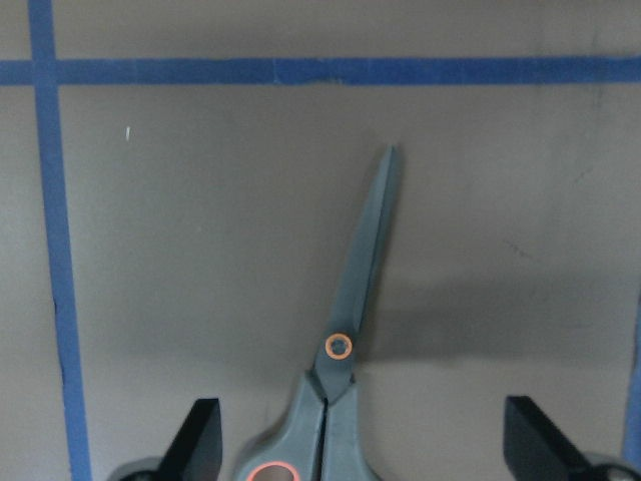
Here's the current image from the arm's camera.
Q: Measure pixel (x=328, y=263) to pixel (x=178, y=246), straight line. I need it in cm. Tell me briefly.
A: Looks like 6.3 centimeters.
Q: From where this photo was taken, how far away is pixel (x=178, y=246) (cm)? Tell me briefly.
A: Roughly 19.3 centimeters from the viewpoint.
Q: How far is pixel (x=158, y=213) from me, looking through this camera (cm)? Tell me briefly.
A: 19.1 centimeters from the camera.
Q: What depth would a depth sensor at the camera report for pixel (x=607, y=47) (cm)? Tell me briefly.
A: It's 17.1 centimeters away.
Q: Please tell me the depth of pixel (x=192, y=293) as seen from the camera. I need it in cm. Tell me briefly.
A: Looks like 19.6 centimeters.
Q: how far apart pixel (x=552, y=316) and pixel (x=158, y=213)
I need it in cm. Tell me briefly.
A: Close to 16.6 centimeters.
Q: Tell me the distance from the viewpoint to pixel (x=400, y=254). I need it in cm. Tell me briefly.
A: That's 18.8 centimeters.
